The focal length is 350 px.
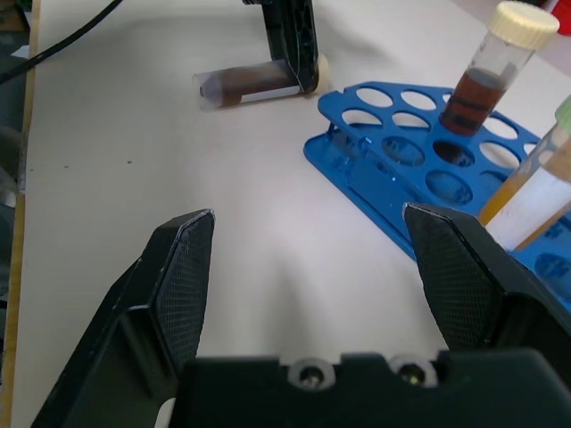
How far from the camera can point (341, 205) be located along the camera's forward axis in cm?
23.5

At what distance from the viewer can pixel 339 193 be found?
9.55 inches

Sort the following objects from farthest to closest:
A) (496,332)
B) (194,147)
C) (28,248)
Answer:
(194,147) > (28,248) > (496,332)

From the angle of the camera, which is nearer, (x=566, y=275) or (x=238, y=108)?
(x=566, y=275)

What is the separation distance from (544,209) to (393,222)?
79mm

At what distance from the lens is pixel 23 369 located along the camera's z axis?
5.73 inches

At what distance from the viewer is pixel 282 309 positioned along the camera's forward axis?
0.584 ft

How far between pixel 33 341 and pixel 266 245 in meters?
0.118

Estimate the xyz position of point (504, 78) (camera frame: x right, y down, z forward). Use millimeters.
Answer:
(130, -78, 201)

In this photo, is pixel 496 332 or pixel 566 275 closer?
pixel 496 332

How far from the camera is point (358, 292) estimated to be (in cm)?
19.3

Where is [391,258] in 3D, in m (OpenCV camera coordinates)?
(0.068, 0.027, 0.214)

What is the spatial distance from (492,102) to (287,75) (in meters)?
0.150

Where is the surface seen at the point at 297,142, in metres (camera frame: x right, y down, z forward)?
(0.013, -0.054, 0.266)

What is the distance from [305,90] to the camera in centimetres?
29.7

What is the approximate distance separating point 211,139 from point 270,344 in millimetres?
150

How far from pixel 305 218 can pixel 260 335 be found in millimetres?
81

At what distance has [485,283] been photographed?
65 mm

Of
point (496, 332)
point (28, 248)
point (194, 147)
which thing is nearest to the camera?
point (496, 332)

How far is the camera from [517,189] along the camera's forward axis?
0.160m

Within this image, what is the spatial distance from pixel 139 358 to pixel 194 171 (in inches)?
6.97

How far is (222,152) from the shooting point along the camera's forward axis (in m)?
0.245

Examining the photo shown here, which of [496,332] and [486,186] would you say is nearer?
[496,332]
